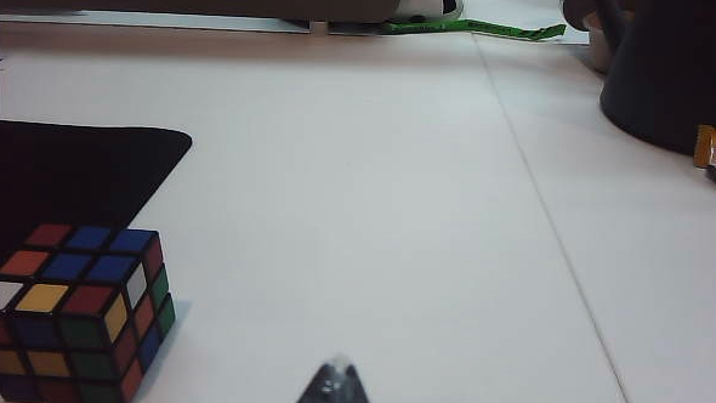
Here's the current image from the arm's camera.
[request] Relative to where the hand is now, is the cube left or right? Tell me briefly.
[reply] For the cube, it's left.
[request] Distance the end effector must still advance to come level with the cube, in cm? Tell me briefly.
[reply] Approx. 8.8 centimeters.
